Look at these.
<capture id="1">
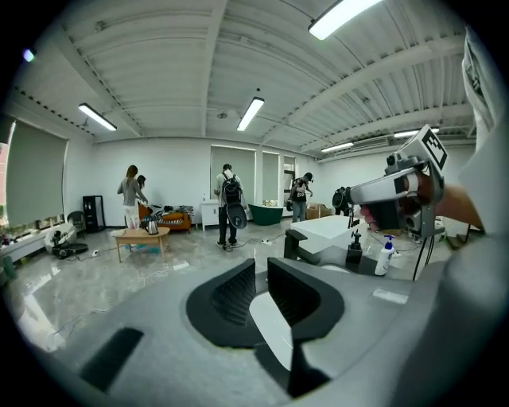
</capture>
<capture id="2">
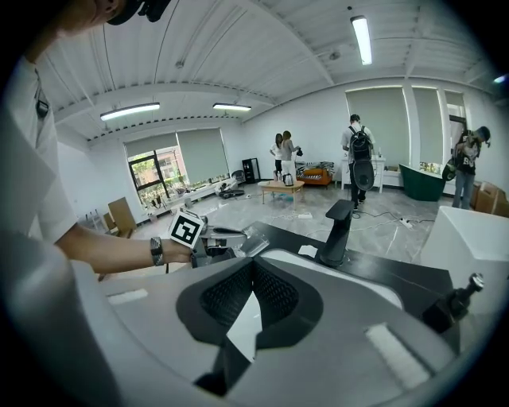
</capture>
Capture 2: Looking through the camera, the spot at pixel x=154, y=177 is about 328 cm away.
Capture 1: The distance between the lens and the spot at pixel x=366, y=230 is 188 cm.
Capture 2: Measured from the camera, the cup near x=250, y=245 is 32 cm away.
